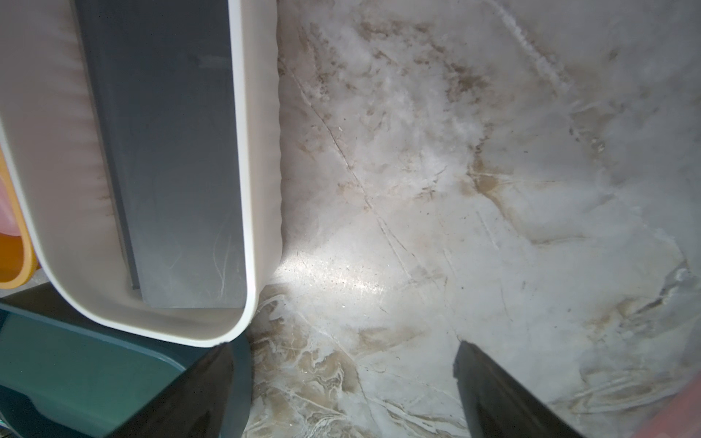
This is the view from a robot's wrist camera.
Q1. Project the fingertip-to-dark teal plastic tub seen at <81, 373> vector onto the approach axis: how long is it? Use a full sentence.
A1. In the pointing direction, the distance still to close between the jaws and the dark teal plastic tub seen at <81, 373> is 6.1 cm.

Q2. Project the fingertip-to-white tub seen at <79, 245> vector onto the approach axis: how long is it? Use a full sentence.
A2. In the pointing direction, the distance still to close between the jaws and the white tub seen at <79, 245> is 9.1 cm.

Q3. sideways move needed to align with the dark teal plastic tub seen at <81, 373>? Use a full sentence.
A3. Compared with the fingertips, the dark teal plastic tub seen at <81, 373> sits off to the side by 21.5 cm left.

Q4. From the jaws, how far left or right is the white tub seen at <79, 245>? Use a full sentence.
A4. The side offset from the fingertips to the white tub seen at <79, 245> works out to 20.0 cm left.

